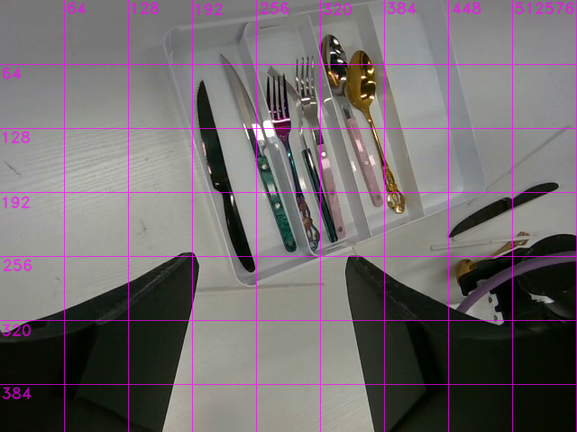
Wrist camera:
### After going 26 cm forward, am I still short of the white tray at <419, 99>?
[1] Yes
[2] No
1

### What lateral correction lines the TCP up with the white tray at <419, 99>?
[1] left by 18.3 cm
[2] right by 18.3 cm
2

